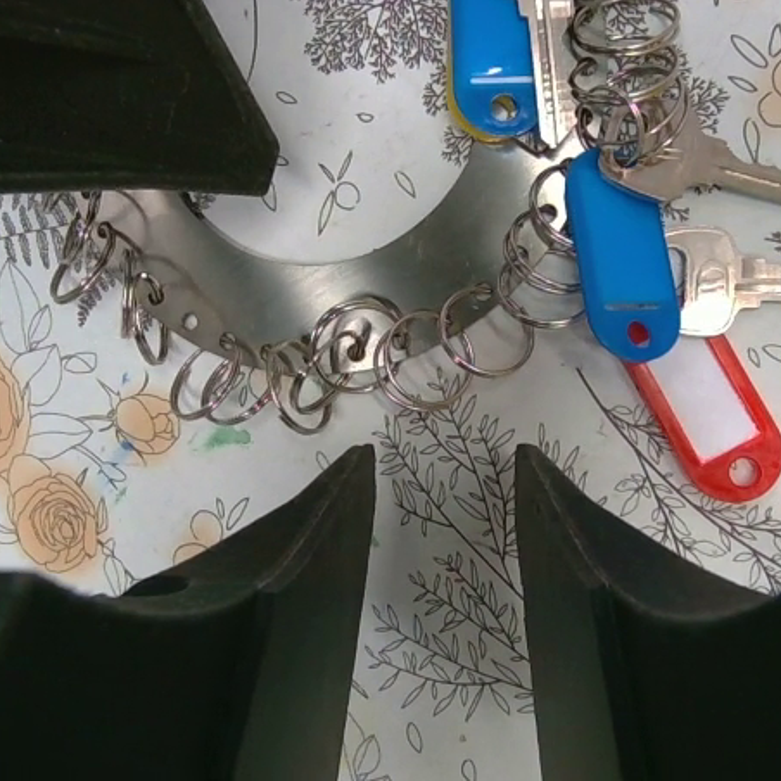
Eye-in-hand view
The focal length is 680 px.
Q: A person stands opposite the camera, facing it. Is 'reach left from the blue tag at pixel column 491, row 50' the right advice for getting the blue-headed key at pixel column 633, row 310?
A: Yes.
Q: A mislabeled point sits on the blue tag at pixel column 491, row 50 although it was supposed to mark the blue-headed key at pixel column 633, row 310. Is the mistake an offset to the left or right?
A: Left.
Q: A caption banner slides in from one edge of the photo. From which edge, top or bottom, must it come to cover the blue-headed key at pixel column 633, row 310 before the blue tag at pixel column 491, row 50?
A: Bottom.
